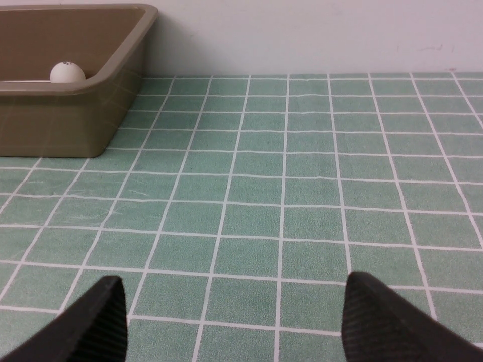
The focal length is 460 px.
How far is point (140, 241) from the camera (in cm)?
35.6
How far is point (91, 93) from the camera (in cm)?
38.6
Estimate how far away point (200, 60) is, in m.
0.58
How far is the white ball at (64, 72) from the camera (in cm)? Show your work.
Actual size ~ 3.7 cm
Opposite edges: (51, 72), (83, 72)
Size in the image = 83 - 51 = 32 px
Depth = focal length * actual size / size in the image = 460 * 3.7 / 32 = 53.2 cm
